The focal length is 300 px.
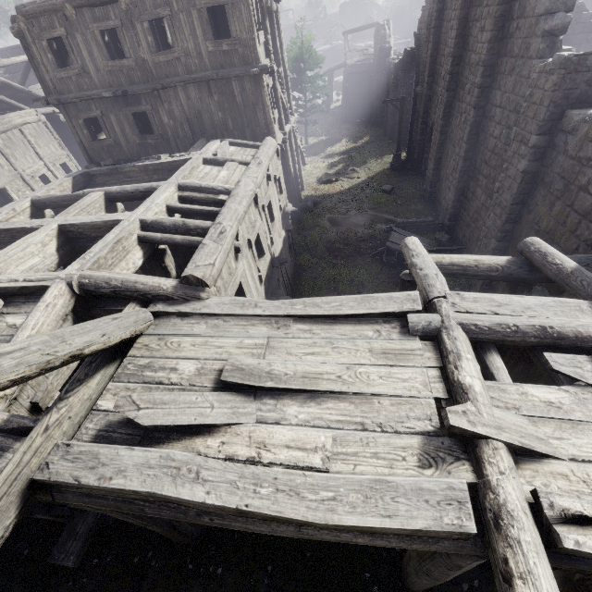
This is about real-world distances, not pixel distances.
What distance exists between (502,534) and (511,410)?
49.6 inches

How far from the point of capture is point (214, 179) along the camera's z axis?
29.9ft

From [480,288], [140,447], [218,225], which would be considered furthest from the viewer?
[480,288]

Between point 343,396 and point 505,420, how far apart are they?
165cm

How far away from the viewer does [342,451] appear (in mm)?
3027

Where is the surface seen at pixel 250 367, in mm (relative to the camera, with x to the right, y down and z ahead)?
(-589, 923, 3811)

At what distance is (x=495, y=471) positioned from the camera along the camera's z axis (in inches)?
104

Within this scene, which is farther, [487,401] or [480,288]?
[480,288]

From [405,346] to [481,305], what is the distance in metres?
1.24

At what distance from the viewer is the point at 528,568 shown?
2156 millimetres

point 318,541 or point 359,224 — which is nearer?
point 318,541

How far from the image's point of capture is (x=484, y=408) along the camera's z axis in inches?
120

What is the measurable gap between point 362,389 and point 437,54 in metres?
22.5

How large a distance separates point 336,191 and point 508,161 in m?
13.0

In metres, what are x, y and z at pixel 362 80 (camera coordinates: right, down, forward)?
(7.26, -23.61, 32.50)

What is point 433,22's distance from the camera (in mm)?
17125

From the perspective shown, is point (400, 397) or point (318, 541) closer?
point (400, 397)

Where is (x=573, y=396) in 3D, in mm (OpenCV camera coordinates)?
(3032, 1095, 3229)

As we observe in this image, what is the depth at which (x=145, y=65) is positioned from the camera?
39.3 ft

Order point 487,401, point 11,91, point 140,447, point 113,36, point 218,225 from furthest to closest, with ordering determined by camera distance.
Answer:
point 11,91, point 113,36, point 218,225, point 140,447, point 487,401

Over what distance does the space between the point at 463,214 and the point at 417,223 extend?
2.28 m

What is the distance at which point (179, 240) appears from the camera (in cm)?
655

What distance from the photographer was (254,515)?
2.84 metres
